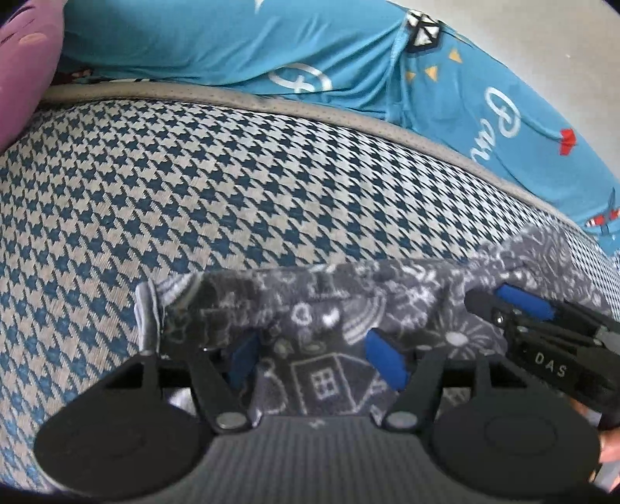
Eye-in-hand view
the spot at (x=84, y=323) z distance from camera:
14.1 centimetres
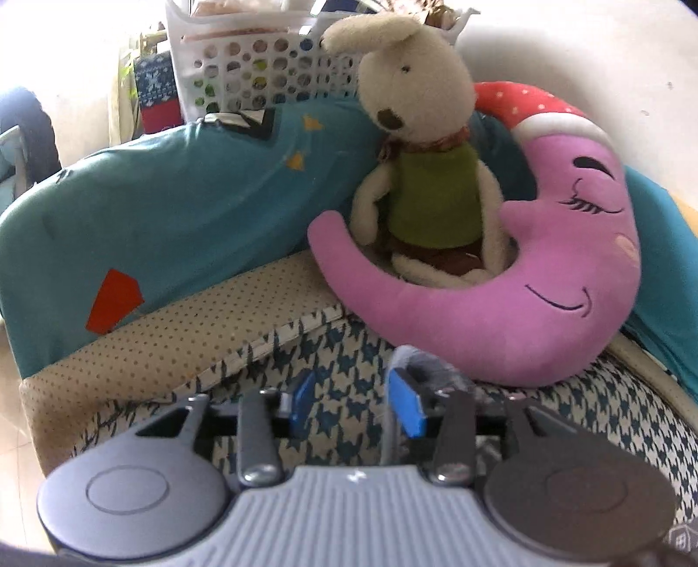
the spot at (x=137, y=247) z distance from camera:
21.2 centimetres
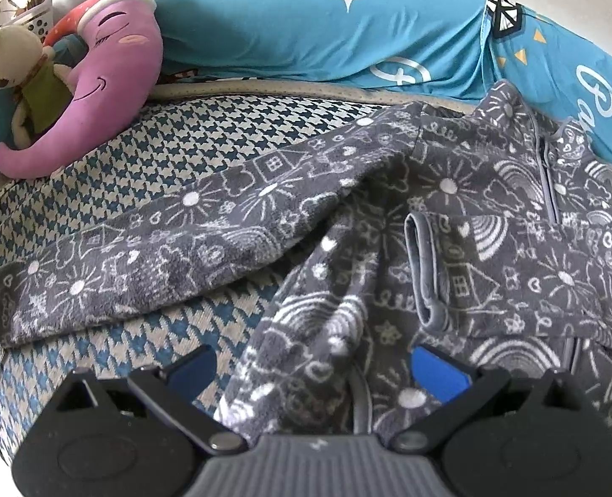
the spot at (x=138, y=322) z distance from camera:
19.7 centimetres
